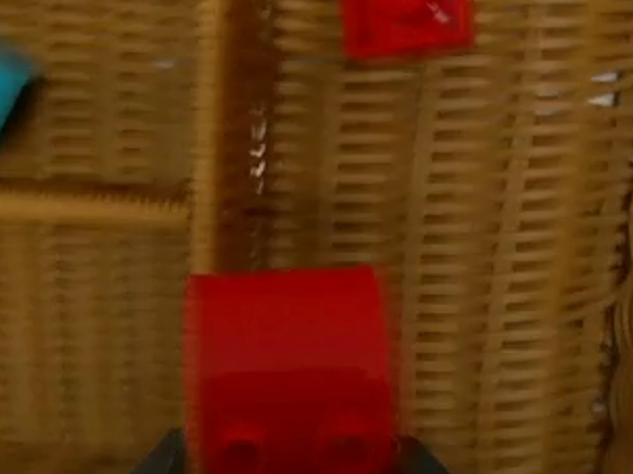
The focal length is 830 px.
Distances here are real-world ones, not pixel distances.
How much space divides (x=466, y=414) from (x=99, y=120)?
0.151 meters

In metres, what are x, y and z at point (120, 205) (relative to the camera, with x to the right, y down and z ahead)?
(-0.051, -0.008, 0.217)

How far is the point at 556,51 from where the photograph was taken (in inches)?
9.29

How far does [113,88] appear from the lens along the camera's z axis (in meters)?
0.271

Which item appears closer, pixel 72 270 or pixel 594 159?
pixel 594 159

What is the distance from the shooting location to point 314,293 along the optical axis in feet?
0.424

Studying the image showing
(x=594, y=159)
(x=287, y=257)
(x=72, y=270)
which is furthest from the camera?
(x=72, y=270)

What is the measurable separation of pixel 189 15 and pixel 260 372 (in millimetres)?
169

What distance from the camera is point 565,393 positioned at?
23.9cm

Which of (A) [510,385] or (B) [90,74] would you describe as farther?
(B) [90,74]

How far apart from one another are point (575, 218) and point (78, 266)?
16.1 centimetres

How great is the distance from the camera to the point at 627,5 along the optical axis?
230 millimetres

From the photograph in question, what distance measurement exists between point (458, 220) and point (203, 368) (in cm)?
13.7

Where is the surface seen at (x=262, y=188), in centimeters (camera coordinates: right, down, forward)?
(-1.6, -1.4, 24.8)

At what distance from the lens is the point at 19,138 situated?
280 mm

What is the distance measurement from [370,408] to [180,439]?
0.114 ft

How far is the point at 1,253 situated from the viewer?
286mm

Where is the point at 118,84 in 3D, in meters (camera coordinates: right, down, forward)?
(-0.064, -0.048, 0.270)

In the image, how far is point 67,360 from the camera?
0.926 ft

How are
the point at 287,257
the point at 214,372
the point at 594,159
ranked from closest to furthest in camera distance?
the point at 214,372
the point at 594,159
the point at 287,257

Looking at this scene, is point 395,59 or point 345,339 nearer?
point 345,339

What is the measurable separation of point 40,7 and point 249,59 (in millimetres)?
90

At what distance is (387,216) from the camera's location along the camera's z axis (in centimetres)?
25.0
